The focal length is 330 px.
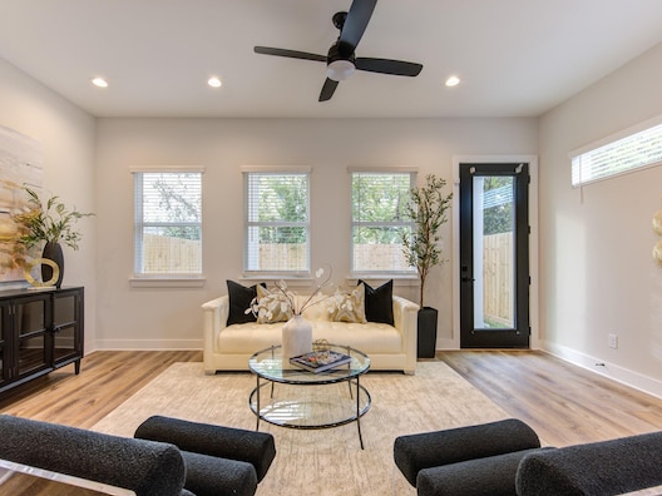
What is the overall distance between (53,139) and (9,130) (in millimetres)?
560

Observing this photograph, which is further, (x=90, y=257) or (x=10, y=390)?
(x=90, y=257)

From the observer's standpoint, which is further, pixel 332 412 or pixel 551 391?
pixel 551 391

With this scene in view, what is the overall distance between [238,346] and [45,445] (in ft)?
8.55

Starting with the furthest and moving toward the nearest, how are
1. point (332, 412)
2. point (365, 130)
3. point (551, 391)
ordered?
point (365, 130) > point (551, 391) > point (332, 412)

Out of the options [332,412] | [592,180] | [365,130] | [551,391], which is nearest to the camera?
[332,412]

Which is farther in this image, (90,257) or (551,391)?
(90,257)

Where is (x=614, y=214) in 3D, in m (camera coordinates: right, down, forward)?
(2.74, -0.32, 3.43)

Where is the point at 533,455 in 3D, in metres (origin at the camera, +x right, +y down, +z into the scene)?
(0.42, 0.44, 0.73)

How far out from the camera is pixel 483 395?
115 inches

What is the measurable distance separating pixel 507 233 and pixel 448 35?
2.62 m

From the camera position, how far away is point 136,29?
2533 millimetres

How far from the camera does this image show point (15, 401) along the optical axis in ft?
8.33

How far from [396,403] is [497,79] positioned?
3.28 m

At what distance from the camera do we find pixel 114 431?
7.07ft

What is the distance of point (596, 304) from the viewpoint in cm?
363

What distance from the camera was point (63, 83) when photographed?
327cm

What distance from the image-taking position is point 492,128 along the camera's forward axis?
176 inches

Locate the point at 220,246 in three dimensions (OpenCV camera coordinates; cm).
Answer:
(-145, -2, 418)

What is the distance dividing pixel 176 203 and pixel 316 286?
2.13 meters

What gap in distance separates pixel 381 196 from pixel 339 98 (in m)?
1.32

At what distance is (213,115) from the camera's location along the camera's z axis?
163 inches

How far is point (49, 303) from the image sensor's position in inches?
110
